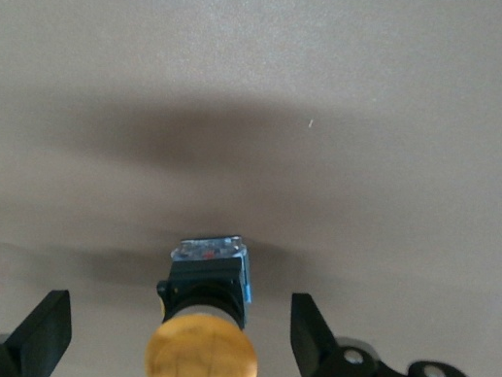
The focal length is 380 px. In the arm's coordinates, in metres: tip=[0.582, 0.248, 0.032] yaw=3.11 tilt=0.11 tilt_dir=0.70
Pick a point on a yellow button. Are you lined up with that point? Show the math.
Yellow button: at (200, 356)
Going straight down, the gripper lands at: (184, 302)
Offset right in the picture ≈ 0.011 m
Offset up in the picture ≈ 0.005 m (measured in the arm's xy plane; from this camera angle, the point appears below the landing spot)
Picture right, in the arm's axes = (cos(yaw), sin(yaw)) = (cos(3.11), sin(3.11)) = (-1.000, 0.032)
Picture up, in the arm's axes = (-sin(yaw), cos(yaw)) = (-0.032, -1.000)
Move = offset right × picture right + offset up × picture up = 0.011 × (-1.000, 0.032) + 0.005 × (-0.032, -1.000) = (-0.011, -0.005) m
Target = tip + move = (0.582, 0.248) + (-0.011, -0.005) = (0.571, 0.243) m
Distance to move = √((-0.011)² + (-0.005)²) = 0.012 m
Lined up (within 0.02 m)? 0.012 < 0.02, so yes
